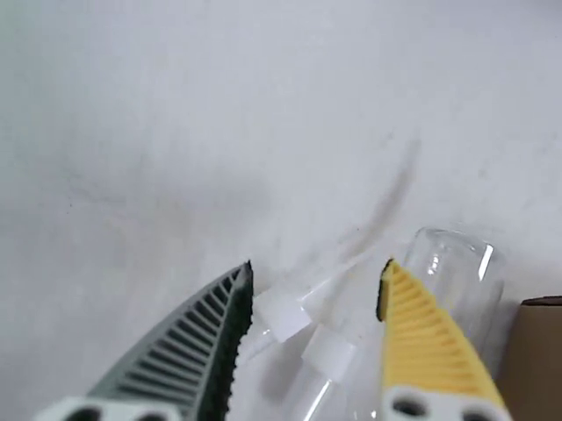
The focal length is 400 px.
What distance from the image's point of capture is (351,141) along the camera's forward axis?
0.738 ft

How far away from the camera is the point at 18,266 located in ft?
0.600

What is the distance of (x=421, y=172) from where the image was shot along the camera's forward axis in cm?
22.5

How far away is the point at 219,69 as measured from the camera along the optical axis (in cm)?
22.8

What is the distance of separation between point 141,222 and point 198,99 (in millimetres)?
75

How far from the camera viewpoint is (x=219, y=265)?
0.195 meters

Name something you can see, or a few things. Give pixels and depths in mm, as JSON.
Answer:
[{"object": "table", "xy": [176, 132], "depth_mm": 213}]

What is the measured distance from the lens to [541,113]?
0.247 metres

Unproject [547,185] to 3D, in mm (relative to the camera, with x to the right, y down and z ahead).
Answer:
(155, -15, 232)

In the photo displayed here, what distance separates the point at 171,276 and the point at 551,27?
0.296 m

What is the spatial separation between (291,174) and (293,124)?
31 millimetres

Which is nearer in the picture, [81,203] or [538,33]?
[81,203]

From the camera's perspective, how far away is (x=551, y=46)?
0.868 feet

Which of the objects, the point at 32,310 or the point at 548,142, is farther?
the point at 548,142

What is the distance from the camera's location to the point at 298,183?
0.700ft

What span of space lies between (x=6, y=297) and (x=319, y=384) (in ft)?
0.482

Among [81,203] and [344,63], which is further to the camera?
[344,63]

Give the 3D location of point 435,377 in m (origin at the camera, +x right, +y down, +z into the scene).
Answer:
(0.033, 0.035, 0.084)
